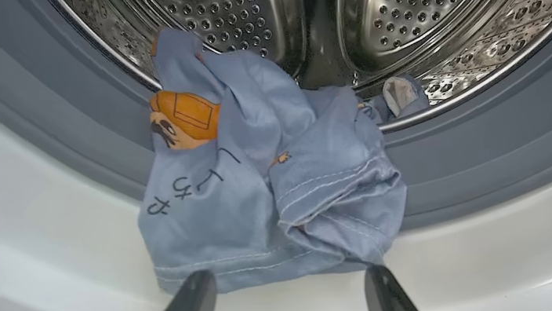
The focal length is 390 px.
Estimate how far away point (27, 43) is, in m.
0.138
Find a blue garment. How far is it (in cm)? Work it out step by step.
Pixel: (273, 204)
Opposite edges: (154, 159), (402, 182)
Apparent size = √((402 - 154)² + (182 - 159)²) = 249 px
Actual size ≈ 10.2 cm
Distance from the camera = focal length · actual size / apparent size = 390 · 10.2 / 249 = 16.0 cm
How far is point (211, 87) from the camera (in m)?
0.189
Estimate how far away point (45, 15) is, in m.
0.157
